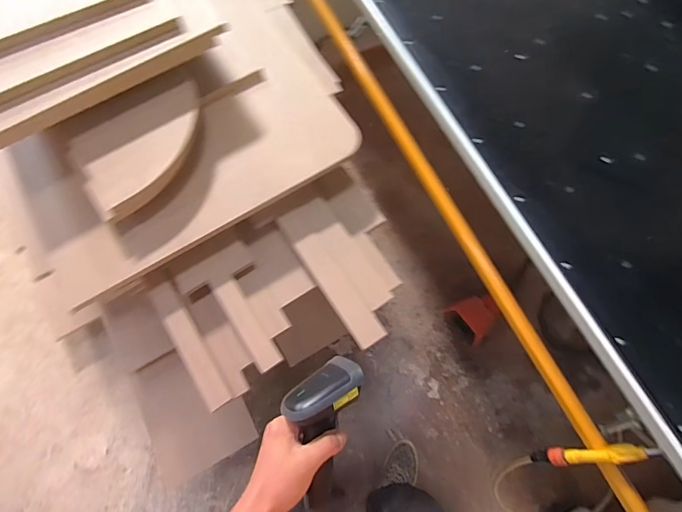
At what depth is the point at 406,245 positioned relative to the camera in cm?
166.4

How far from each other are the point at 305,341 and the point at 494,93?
0.852 meters

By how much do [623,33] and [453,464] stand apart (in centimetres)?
130.3

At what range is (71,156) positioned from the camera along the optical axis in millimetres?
712

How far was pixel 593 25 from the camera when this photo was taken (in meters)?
0.799

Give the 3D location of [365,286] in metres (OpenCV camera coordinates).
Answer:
(0.044, 0.057, 0.763)

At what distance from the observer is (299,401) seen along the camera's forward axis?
45.7 centimetres

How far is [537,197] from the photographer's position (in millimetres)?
676

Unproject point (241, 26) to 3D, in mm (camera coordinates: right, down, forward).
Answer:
(-214, -491, 864)

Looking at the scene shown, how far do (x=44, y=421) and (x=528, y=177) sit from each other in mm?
1843

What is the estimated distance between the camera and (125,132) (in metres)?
0.735

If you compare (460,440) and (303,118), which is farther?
(460,440)

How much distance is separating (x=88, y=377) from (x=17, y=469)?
37.5cm

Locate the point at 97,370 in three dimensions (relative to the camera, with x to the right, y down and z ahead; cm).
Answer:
(-96.9, 45.2, 161.4)

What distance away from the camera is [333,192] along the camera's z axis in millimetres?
829

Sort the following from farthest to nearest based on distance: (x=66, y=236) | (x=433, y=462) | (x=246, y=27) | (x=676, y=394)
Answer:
1. (x=433, y=462)
2. (x=246, y=27)
3. (x=66, y=236)
4. (x=676, y=394)

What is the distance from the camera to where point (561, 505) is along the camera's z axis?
1.301 metres

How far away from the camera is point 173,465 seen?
119.0 centimetres

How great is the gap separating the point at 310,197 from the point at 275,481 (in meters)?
0.523

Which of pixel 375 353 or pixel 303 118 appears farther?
pixel 375 353

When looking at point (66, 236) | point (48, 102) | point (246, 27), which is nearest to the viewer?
point (48, 102)

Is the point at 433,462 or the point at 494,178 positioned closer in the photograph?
the point at 494,178

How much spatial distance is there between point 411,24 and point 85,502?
5.989 feet
